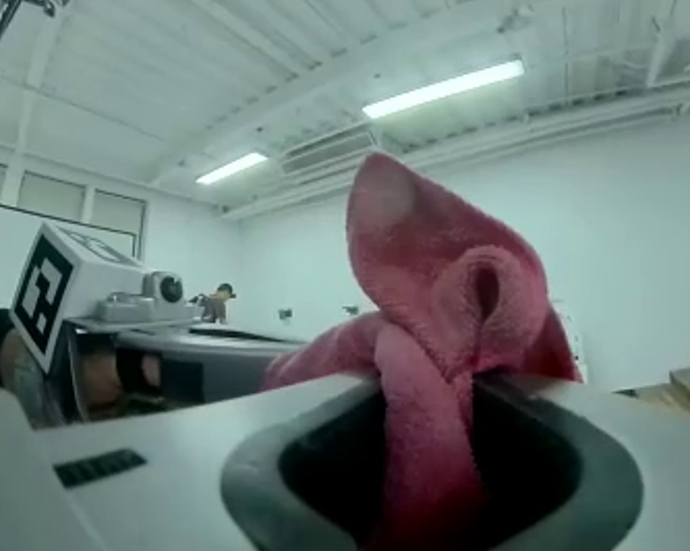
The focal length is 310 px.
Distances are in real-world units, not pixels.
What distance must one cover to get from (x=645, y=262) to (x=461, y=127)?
2.263 metres

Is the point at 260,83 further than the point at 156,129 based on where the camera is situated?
No

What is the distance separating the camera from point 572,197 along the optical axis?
90.38 inches

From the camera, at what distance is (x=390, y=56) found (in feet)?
5.626

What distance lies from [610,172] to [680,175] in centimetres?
68.9

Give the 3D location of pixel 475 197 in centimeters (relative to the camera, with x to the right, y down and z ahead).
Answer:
(131.4, -77.9, 291.6)

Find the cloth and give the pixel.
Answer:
[442,278]

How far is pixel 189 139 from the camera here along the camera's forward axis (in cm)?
319.7

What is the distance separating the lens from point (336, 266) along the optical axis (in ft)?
12.728

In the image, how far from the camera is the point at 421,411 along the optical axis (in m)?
0.086

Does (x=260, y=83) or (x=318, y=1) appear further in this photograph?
(x=260, y=83)

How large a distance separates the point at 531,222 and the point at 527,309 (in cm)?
304.4

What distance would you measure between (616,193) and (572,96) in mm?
1021

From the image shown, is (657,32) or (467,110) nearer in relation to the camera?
(657,32)

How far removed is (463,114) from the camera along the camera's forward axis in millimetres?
2585

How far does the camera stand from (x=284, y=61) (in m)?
2.017

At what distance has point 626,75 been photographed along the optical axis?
5.140ft

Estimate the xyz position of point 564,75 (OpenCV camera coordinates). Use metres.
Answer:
(1.740, -1.626, 1.784)
